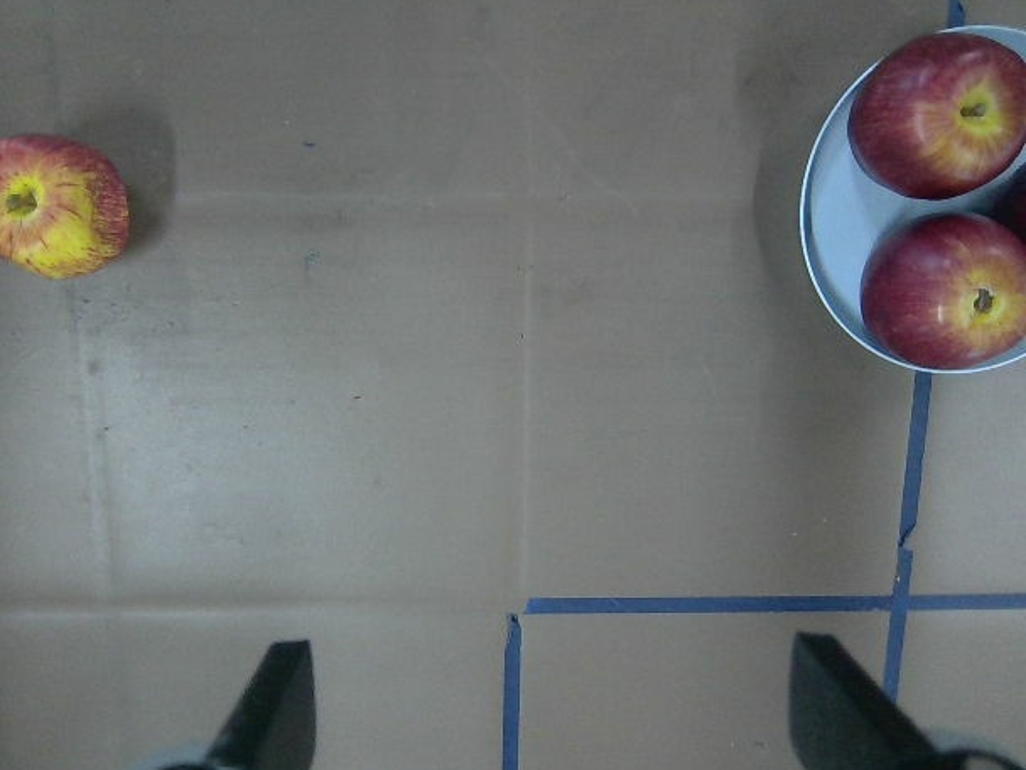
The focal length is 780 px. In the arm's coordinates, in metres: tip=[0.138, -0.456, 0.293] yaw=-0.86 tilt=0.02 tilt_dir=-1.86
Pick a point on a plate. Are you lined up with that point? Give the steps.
Plate: at (847, 211)
Going straight down, the gripper lands at: (506, 418)
Error right in the image ≈ 0.190 m
Error up in the image ≈ 0.113 m
Image right, in the arm's axes = (cos(yaw), sin(yaw)) = (cos(-0.86), sin(-0.86)) = (0.652, -0.758)
Image up, in the arm's axes = (-sin(yaw), cos(yaw)) = (0.758, 0.652)
Move = error right × image right + error up × image up = 0.190 × (0.652, -0.758) + 0.113 × (0.758, 0.652) = (0.210, -0.070) m
Target = tip + move = (0.138, -0.456) + (0.210, -0.070) = (0.348, -0.526) m
Length of the move = √(0.210² + (-0.070)²) = 0.221 m
Lined up (within 0.02 m)? 0.221 ≥ 0.02, so no
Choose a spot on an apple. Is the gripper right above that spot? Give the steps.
Apple: at (44, 196)
Going straight down, the gripper lands at: (506, 418)
Error right in the image ≈ -0.216 m
Error up in the image ≈ 0.121 m
Image right, in the arm's axes = (cos(yaw), sin(yaw)) = (cos(-0.86), sin(-0.86)) = (0.652, -0.758)
Image up, in the arm's axes = (-sin(yaw), cos(yaw)) = (0.758, 0.652)
Move = error right × image right + error up × image up = -0.216 × (0.652, -0.758) + 0.121 × (0.758, 0.652) = (-0.049, 0.243) m
Target = tip + move = (0.138, -0.456) + (-0.049, 0.243) = (0.089, -0.213) m
Length of the move = √((-0.049)² + 0.243²) = 0.248 m
Lined up (within 0.02 m)? 0.248 ≥ 0.02, so no
